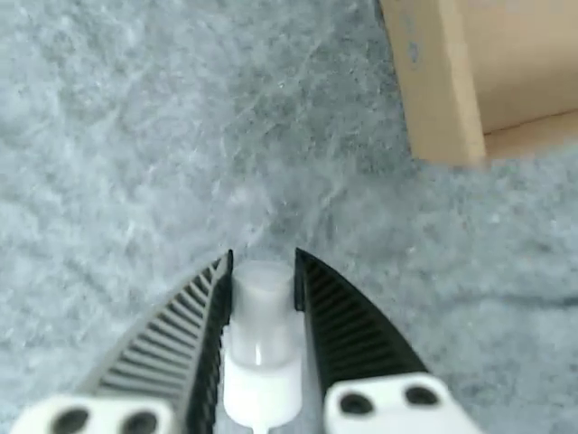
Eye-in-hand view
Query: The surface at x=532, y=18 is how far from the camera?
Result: roughly 6.3 in
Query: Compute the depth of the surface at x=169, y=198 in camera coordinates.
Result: roughly 6.9 in
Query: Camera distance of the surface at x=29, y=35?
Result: roughly 6.4 in
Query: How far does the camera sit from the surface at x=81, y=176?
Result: roughly 6.8 in
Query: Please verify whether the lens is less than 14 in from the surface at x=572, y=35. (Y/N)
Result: Y
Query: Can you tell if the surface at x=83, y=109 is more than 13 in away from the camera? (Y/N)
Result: N
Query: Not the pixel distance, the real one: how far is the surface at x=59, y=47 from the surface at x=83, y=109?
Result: roughly 1.0 in
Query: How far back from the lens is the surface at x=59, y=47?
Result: roughly 6.5 in
